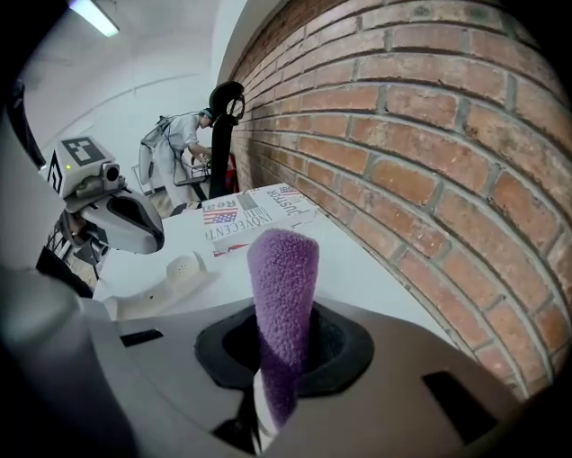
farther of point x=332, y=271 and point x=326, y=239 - point x=326, y=239
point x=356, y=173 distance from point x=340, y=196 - 0.068 metres
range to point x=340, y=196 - 0.294 metres
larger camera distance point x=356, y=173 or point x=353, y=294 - point x=356, y=173
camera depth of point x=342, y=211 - 0.301 metres
